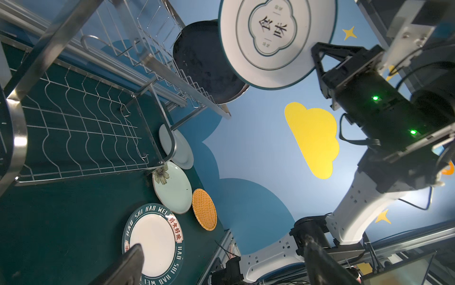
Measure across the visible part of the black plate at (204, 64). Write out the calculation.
Physical span ≈ 19.3 cm
Edges: (188, 25), (225, 102)
Span in the image = sqrt((225 - 188)^2 + (102 - 25)^2) = 85 px
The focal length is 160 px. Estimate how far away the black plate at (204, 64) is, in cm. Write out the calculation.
Depth = focal length * physical span / span in the image = 160 * 19.3 / 85 = 36.3 cm
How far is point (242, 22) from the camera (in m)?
0.264
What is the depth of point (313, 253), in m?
0.084
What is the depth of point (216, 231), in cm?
72.4
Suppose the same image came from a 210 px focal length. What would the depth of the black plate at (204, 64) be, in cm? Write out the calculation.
Depth = focal length * physical span / span in the image = 210 * 19.3 / 85 = 47.7 cm
